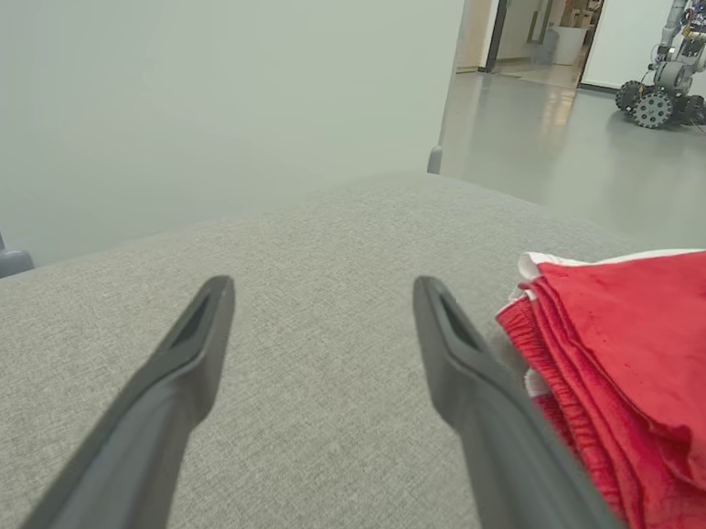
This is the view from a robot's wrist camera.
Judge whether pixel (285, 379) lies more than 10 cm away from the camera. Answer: Yep.
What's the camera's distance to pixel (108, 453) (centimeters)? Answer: Somewhere near 5.9 cm.
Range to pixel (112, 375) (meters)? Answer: Somewhere near 0.217 m.
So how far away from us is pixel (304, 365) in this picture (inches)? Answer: Estimated at 9.4 in.
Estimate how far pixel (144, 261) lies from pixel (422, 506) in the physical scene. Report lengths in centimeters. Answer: Estimated: 25.7 cm.
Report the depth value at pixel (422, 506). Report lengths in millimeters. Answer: Approximately 182 mm.
